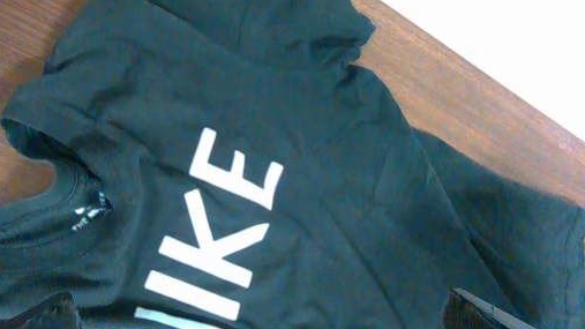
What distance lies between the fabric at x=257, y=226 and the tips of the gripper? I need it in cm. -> My estimate: 25.1 cm.
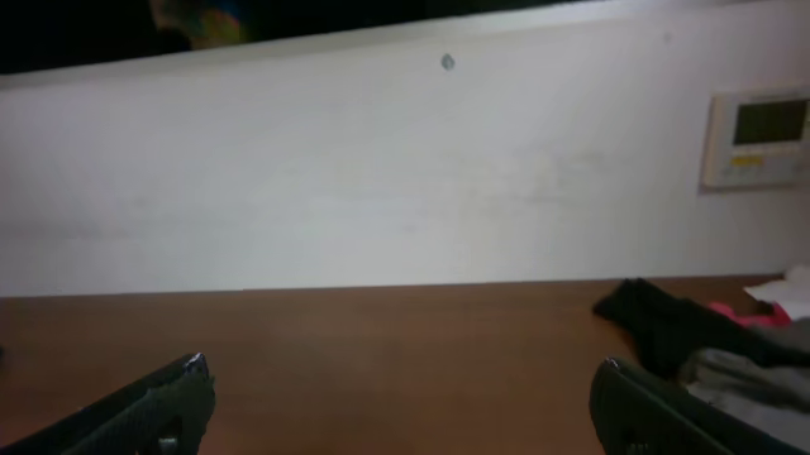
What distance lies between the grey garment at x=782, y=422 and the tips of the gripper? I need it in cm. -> My estimate: 35.1 cm.
